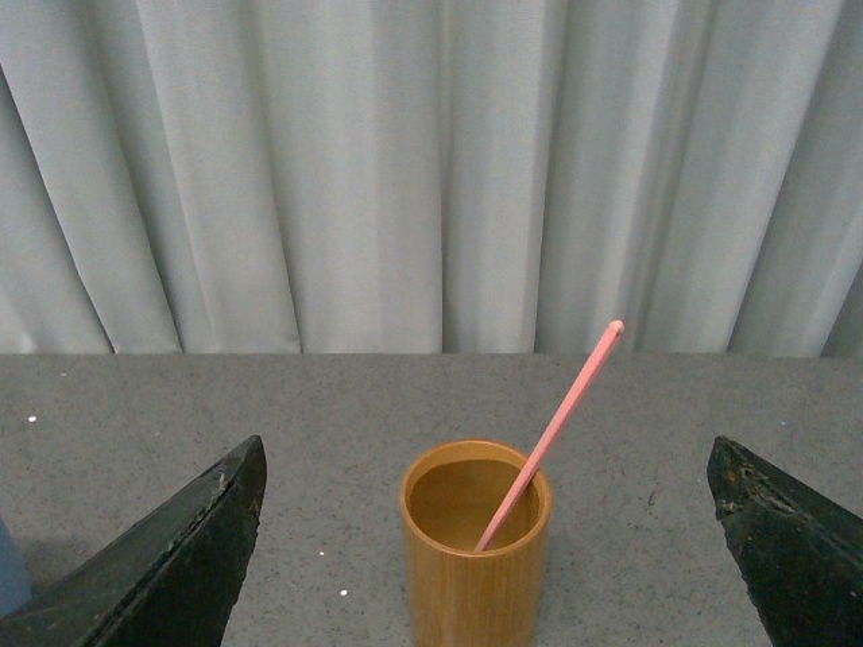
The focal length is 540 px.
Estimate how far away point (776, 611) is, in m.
0.083
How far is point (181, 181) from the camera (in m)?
0.511
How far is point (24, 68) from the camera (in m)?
0.460
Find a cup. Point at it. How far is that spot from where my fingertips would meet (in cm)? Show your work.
Where the fingertips would meet: pixel (474, 450), depth ≈ 10.0 cm
Cup: pixel (472, 599), depth ≈ 27.7 cm
Ahead = object depth − fingertip depth = 27.7 − 10.0 = 17.7 cm
Right of the fingertips ≈ 1.3 cm
Down from the fingertips ≈ 11.7 cm
Straight-line distance = √(ahead² + right² + down²) = √(17.7² + 1.3² + 11.7²) = 21.3 cm
